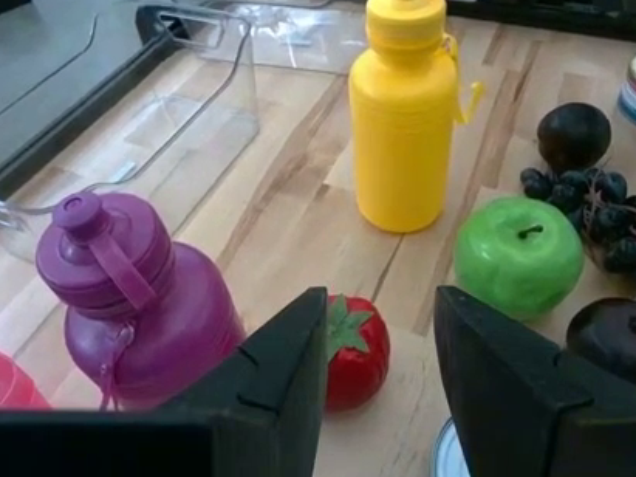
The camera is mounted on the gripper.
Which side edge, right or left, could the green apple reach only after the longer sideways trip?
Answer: left
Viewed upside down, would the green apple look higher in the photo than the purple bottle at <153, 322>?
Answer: no
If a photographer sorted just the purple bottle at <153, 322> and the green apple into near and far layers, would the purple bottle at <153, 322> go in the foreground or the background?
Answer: the foreground
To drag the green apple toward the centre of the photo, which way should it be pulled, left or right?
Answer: left
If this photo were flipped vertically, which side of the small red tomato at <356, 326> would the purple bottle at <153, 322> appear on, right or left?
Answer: left
